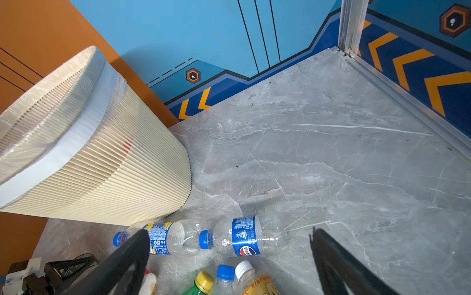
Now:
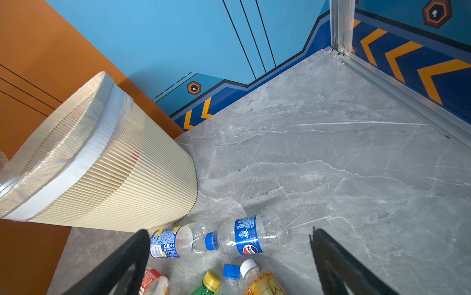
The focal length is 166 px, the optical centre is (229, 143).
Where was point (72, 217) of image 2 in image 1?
[51, 208]
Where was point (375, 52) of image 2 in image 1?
[382, 57]
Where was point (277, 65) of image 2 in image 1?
[282, 61]
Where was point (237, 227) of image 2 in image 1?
[234, 227]
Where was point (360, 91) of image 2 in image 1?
[366, 95]
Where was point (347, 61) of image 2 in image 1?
[353, 63]
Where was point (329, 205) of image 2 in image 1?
[330, 209]
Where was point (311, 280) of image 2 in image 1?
[308, 285]
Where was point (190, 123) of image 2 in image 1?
[186, 113]
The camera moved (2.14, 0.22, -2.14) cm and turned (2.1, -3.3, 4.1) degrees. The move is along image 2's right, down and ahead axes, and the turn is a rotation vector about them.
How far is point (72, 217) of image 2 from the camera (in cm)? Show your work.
Same point in image 1: (51, 208)
Lens distortion: small
Corrected for the turn = (51, 208) rotated by (-2.1, 3.3, -4.1) degrees = (73, 223)
Disparity in y = 223 - 217 = 6 px, too small to triangulate
Estimated depth ≈ 30.2 cm
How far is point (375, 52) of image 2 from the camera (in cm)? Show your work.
Same point in image 1: (382, 57)
Lens distortion: small, but non-square pixels can throw off triangulation
Estimated depth ≈ 42.5 cm
